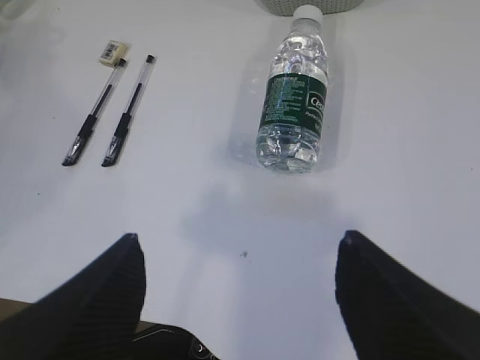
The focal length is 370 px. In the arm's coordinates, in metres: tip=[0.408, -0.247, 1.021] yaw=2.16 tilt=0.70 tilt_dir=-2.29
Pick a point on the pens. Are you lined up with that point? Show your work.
Pens: pixel (94, 112)
Going straight down, the gripper lands at: (289, 252)
Offset right in the picture: about -0.230 m
Offset up in the picture: about 0.171 m
Picture right, in the arm's axes = (cos(yaw), sin(yaw)) = (cos(2.16), sin(2.16)) = (-0.556, 0.831)
Picture up, in the arm's axes = (-sin(yaw), cos(yaw)) = (-0.831, -0.556)
Move = offset right * picture right + offset up * picture up = -0.230 * (-0.556, 0.831) + 0.171 * (-0.831, -0.556) = (-0.014, -0.286) m
Target = tip + move = (0.408, -0.247) + (-0.014, -0.286) = (0.394, -0.533) m
Length of the move = sqrt((-0.014)^2 + (-0.286)^2) = 0.286 m
Lined up (within 0.02 m)? 0.286 >= 0.02, so no
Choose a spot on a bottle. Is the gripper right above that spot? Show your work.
Bottle: pixel (294, 105)
Going straight down, the gripper lands at: (289, 252)
Offset right in the picture: about 0.014 m
Offset up in the picture: about 0.130 m
Picture right, in the arm's axes = (cos(yaw), sin(yaw)) = (cos(2.16), sin(2.16)) = (-0.556, 0.831)
Picture up, in the arm's axes = (-sin(yaw), cos(yaw)) = (-0.831, -0.556)
Move = offset right * picture right + offset up * picture up = 0.014 * (-0.556, 0.831) + 0.130 * (-0.831, -0.556) = (-0.116, -0.061) m
Target = tip + move = (0.408, -0.247) + (-0.116, -0.061) = (0.292, -0.308) m
Length of the move = sqrt((-0.116)^2 + (-0.061)^2) = 0.131 m
Lined up (within 0.02 m)? 0.131 >= 0.02, so no
